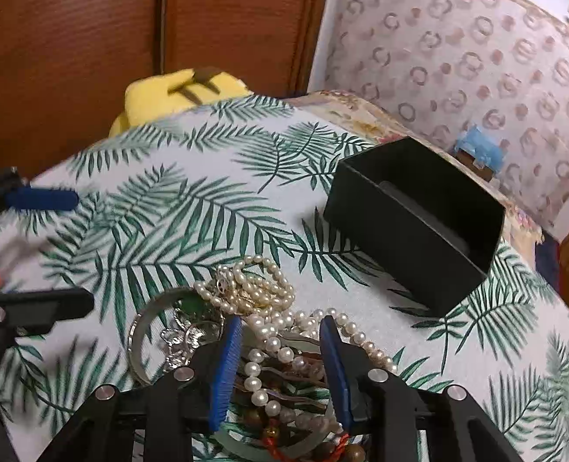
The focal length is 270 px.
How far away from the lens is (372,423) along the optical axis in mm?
57

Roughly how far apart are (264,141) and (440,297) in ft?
0.812

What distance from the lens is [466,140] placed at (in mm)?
1519

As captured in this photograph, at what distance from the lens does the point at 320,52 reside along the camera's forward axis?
188.5 centimetres

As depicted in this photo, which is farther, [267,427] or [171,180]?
[171,180]

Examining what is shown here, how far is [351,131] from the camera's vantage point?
105.6 centimetres

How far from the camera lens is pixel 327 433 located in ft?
0.317

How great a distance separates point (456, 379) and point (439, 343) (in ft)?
0.100

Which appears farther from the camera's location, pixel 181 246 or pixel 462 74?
pixel 462 74

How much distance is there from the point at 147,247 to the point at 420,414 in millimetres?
192

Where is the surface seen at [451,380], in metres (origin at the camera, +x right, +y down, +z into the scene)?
(0.115, 0.098, 0.135)

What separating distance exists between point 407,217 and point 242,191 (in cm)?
14.1

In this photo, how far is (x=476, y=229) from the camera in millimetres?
220

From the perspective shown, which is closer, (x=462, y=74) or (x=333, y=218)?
(x=333, y=218)

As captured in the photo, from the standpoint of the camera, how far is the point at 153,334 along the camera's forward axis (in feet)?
0.447

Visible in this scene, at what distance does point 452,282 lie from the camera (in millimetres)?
148

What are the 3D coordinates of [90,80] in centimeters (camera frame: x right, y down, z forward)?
(-56.6, -46.8, 54.3)
